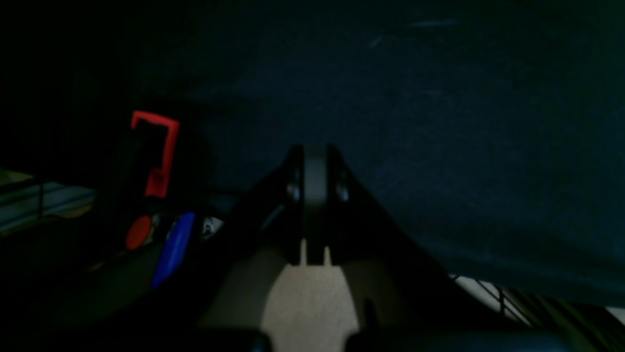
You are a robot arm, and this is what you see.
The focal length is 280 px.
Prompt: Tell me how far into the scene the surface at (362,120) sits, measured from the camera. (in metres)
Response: That's 0.183 meters.

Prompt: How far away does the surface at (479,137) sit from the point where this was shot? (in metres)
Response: Maybe 0.177 meters.

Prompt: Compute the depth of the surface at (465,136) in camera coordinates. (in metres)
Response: 0.178 meters.

